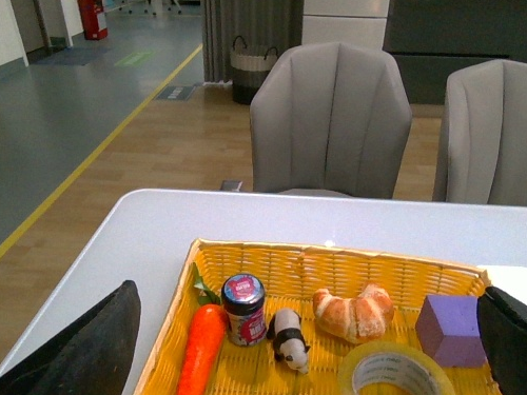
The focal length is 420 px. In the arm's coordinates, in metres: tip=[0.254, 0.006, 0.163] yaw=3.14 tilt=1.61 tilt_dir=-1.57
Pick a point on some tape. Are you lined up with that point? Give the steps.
Tape: pixel (404, 367)
Where the gripper would land, going straight down: below the image
Offset right in the image ≈ 0.143 m
Offset up in the image ≈ 0.224 m
Image right, in the arm's axes = (cos(yaw), sin(yaw)) = (cos(3.14), sin(3.14)) = (-1.000, 0.002)
Image up, in the arm's axes = (-sin(yaw), cos(yaw)) = (-0.002, -1.000)
Move = offset right × image right + offset up × image up = 0.143 × (-1.000, 0.002) + 0.224 × (-0.002, -1.000) = (-0.143, -0.224) m
New position = tip + move = (0.254, 0.006) + (-0.143, -0.224) = (0.111, -0.218) m
Length of the move = √((-0.143)² + (-0.224)²) = 0.266 m
Lined up (within 0.02 m)? 0.266 ≥ 0.02, so no
